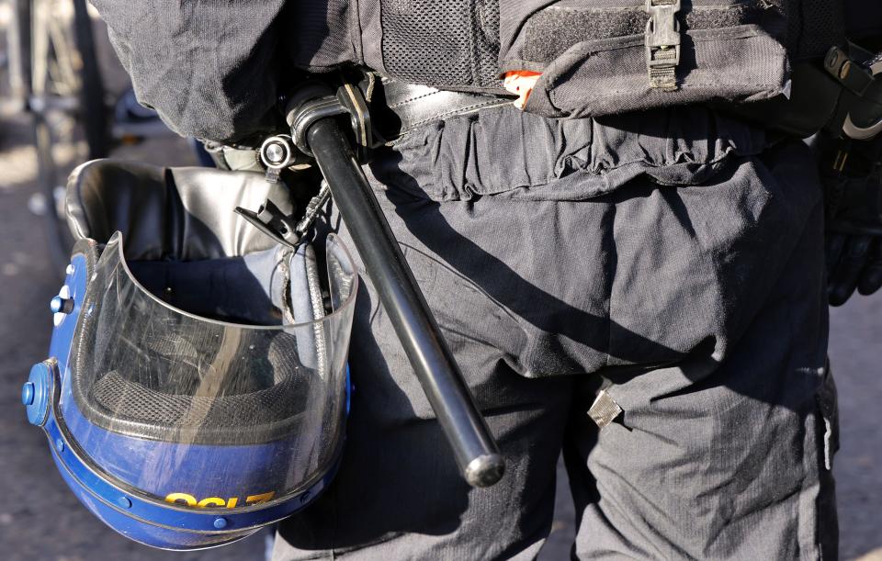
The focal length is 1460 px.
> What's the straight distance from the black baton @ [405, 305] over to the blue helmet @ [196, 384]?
0.23 m.
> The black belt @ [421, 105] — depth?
1.28 m.
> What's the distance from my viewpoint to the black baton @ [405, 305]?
1.13 m.
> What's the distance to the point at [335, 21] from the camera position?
1.26 m.
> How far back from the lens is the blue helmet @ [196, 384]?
1.25 m.
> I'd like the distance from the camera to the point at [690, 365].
1.31 m.
